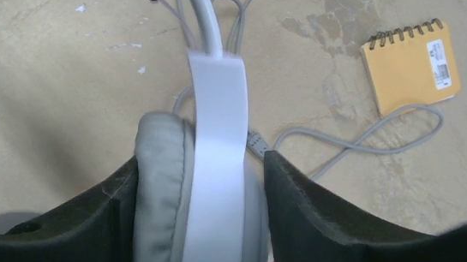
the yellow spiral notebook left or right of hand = right
